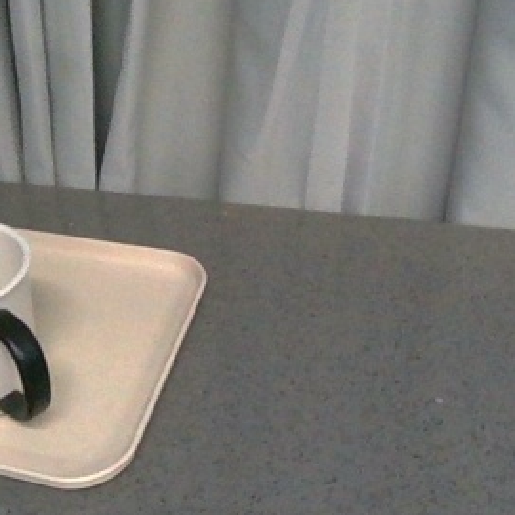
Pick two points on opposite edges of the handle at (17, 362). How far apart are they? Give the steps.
Actual span: about 6.2 cm
Edges: (9, 312), (27, 419)
Apparent span = sqrt((27 - 9)^2 + (419 - 312)^2) = 109 px
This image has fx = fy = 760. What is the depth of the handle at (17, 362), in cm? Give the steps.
Distance from the camera = focal length * actual span / apparent span = 760 * 6.2 / 109 = 43.2 cm
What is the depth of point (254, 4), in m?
0.566
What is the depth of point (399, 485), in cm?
40.2
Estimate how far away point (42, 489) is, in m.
0.402
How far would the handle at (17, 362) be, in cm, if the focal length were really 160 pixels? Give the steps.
Distance from the camera = focal length * actual span / apparent span = 160 * 6.2 / 109 = 9.1 cm
